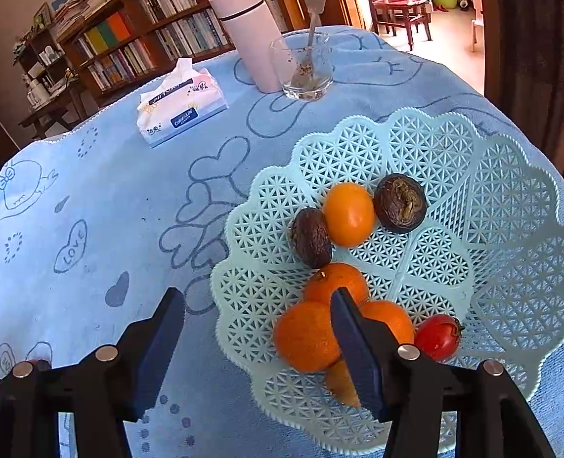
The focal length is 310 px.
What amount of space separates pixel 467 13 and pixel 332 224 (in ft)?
13.60

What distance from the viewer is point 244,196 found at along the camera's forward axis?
0.921ft

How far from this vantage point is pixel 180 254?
0.26m

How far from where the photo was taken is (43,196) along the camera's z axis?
43.5 cm

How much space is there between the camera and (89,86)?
1700 millimetres

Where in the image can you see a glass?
[305,66]

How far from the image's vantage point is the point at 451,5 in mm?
2597

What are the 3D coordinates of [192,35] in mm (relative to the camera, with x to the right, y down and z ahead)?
(-432, -977, 1261)

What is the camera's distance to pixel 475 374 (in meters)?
0.07

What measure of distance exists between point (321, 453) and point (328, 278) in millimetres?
105

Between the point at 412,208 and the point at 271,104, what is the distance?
25.5cm

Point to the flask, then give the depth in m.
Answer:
(248,37), 0.329 m

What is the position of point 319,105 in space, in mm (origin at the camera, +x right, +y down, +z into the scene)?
(46, -143, 334)

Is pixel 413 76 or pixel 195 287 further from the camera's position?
pixel 413 76

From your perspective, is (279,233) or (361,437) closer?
(361,437)

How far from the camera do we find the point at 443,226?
7.81 inches

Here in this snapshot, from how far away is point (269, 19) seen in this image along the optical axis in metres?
0.32

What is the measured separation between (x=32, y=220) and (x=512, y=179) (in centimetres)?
62.2

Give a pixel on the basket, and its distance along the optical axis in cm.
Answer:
(505, 210), 16.0 cm

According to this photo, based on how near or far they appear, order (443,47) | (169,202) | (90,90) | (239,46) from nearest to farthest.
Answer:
(169,202) < (239,46) < (90,90) < (443,47)
